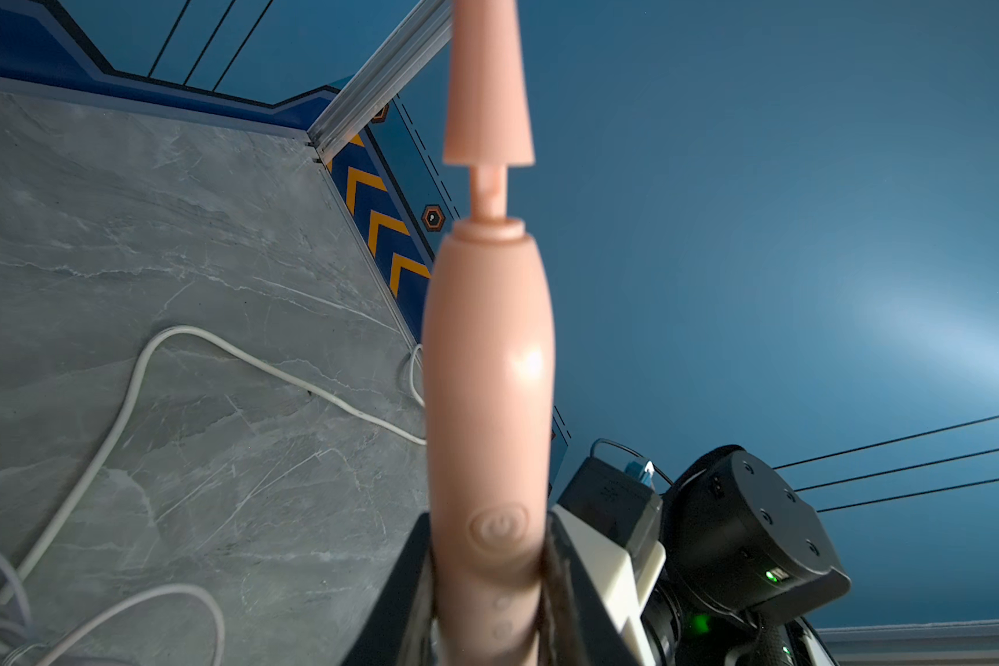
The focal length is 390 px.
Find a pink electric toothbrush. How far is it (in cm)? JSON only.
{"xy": [500, 469], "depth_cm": 6.2}
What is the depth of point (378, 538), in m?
0.463
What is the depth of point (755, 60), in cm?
44.7
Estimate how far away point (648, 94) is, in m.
0.497
